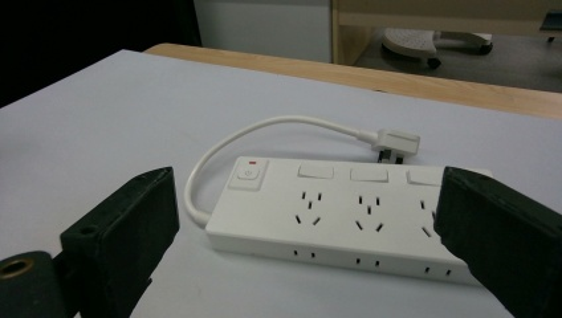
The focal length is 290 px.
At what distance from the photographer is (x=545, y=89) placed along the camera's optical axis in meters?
1.39

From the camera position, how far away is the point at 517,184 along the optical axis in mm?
241

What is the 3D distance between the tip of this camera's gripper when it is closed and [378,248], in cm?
10.9

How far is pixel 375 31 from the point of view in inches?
77.96

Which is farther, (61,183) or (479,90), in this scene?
(479,90)

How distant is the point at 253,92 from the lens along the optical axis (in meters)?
0.42

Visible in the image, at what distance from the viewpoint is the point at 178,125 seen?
1.240ft

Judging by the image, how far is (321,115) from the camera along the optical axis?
352 mm

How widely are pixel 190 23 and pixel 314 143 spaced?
1.49 m

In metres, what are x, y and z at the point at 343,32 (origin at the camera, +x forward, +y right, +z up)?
(1.521, 0.336, 0.669)

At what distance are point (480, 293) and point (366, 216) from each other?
0.08 meters

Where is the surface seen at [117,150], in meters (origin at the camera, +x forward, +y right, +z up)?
(0.353, -0.201, 0.010)

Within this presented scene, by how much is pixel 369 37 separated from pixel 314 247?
2.00 meters

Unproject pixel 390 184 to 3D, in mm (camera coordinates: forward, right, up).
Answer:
(227, 87, -21)

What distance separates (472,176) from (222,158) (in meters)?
0.26

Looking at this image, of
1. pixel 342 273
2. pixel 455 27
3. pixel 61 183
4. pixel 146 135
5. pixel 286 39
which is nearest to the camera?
pixel 342 273

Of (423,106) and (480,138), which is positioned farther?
(423,106)

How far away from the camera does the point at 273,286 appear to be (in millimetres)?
203

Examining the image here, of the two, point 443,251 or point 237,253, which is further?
point 237,253

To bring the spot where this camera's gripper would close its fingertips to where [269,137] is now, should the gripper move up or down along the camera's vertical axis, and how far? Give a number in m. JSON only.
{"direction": "up", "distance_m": 0.031}

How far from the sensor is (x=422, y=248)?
0.610ft

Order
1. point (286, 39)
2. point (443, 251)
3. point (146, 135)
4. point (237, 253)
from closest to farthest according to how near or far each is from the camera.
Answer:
point (443, 251) < point (237, 253) < point (146, 135) < point (286, 39)

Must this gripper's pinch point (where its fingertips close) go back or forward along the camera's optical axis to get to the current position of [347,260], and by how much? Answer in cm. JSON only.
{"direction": "forward", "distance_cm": 8.7}

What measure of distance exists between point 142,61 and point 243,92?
278mm

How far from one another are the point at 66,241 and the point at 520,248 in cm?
9.8

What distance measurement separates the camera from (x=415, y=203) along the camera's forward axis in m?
0.21

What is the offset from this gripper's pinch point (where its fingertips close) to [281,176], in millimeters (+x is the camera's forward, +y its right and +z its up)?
(136, -8, -9)
